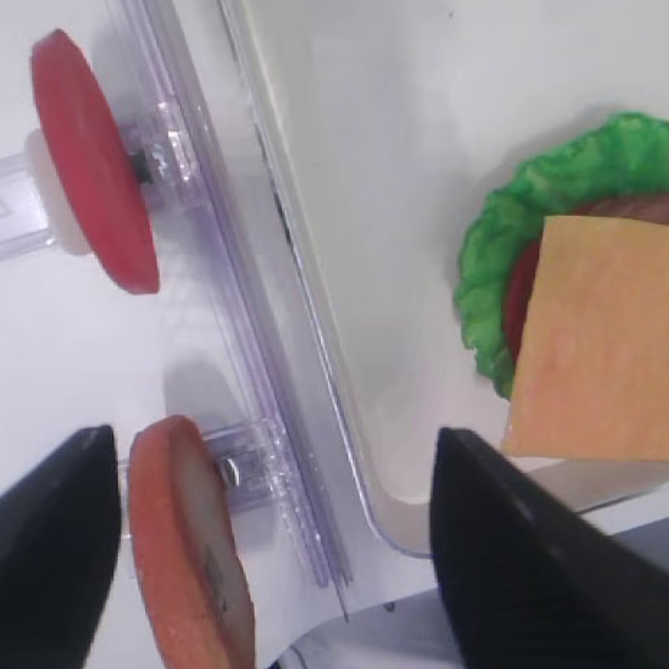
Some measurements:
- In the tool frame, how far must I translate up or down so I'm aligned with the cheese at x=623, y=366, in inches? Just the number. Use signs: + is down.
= 1.7
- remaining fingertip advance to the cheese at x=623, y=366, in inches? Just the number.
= 4.6
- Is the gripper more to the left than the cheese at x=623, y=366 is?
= Yes
